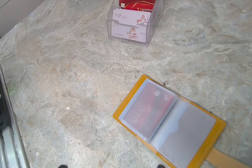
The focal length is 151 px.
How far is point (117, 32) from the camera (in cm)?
36.9
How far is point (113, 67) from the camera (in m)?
0.354
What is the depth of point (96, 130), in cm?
30.9
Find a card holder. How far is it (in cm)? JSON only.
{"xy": [227, 163], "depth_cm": 21.9}
